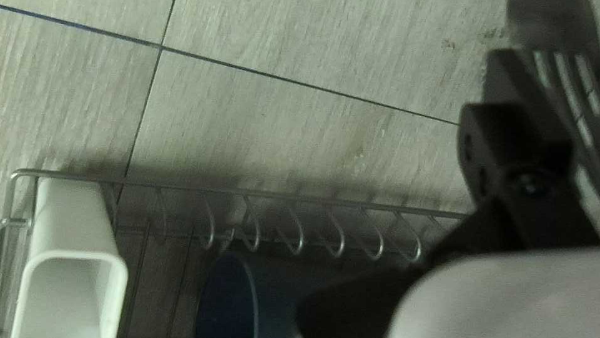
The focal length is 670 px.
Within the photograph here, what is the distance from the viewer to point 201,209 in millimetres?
421

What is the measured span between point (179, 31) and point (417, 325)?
0.320m

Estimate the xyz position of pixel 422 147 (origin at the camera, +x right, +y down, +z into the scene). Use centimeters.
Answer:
(8.3, -1.5, 45.6)

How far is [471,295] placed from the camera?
0.082 metres

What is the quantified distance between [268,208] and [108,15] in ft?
0.512

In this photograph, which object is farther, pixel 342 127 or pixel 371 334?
pixel 342 127

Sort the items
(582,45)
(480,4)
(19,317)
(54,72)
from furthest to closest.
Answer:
(480,4) > (54,72) > (19,317) > (582,45)

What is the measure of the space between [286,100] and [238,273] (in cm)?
10.8

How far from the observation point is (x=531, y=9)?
167mm

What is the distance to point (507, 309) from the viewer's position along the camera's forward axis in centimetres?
8.0

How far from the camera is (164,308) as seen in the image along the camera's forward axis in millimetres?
439

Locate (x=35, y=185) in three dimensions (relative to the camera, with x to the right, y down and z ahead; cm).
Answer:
(-14.8, 0.9, 38.1)

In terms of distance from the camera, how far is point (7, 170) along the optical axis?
0.375 m

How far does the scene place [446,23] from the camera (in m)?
0.426

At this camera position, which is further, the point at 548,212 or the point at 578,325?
the point at 548,212

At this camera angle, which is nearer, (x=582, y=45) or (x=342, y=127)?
(x=582, y=45)

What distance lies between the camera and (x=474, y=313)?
0.080 meters

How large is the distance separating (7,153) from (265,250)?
0.550 ft

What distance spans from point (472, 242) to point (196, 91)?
298 millimetres

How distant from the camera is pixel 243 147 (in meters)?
0.414

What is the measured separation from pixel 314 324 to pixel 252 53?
0.998 ft

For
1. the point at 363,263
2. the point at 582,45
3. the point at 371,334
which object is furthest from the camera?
the point at 363,263

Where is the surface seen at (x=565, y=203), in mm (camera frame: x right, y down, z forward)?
(45, 6, 115)
